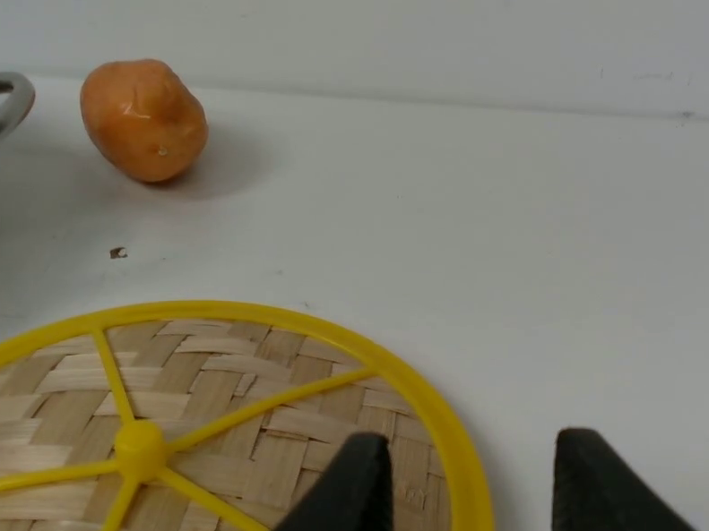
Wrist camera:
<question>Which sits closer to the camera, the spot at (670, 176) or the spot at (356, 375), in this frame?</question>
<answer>the spot at (356, 375)</answer>
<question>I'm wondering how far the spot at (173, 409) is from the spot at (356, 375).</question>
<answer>about 2.7 in</answer>
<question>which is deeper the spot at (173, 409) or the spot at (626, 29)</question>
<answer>the spot at (626, 29)</answer>
